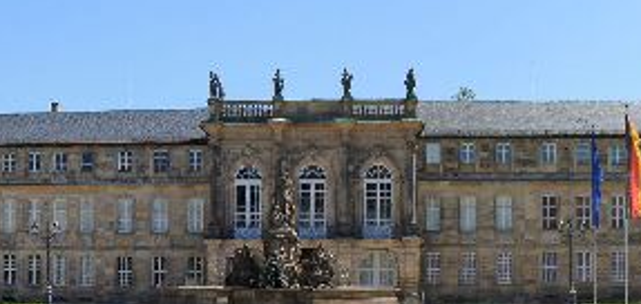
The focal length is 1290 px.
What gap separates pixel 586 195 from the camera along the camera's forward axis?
220ft

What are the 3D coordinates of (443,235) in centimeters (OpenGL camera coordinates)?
(639, -436, -6706)

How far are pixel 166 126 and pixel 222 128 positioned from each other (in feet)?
24.6

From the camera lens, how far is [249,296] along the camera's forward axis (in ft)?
121

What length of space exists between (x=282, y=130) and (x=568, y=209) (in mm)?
15613

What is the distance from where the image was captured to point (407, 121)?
63482 millimetres

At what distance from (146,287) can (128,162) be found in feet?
22.3

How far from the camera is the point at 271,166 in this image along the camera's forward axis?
64228 millimetres

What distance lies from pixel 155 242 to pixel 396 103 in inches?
600

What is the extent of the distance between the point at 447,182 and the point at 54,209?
21119 mm

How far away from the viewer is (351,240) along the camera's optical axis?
6293 cm

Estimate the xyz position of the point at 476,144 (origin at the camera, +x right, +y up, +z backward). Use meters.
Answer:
(8.19, 0.41, -67.46)

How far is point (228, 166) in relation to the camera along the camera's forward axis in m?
64.6

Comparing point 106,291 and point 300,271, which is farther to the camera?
point 106,291

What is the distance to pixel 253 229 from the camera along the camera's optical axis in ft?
211

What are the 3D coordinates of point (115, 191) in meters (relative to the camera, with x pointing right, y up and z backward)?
(-10.96, -2.09, -69.66)

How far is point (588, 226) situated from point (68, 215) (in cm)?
2761

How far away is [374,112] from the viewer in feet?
210

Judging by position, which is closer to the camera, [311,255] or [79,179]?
[311,255]

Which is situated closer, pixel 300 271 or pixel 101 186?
pixel 300 271

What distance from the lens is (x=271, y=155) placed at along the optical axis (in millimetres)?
64295
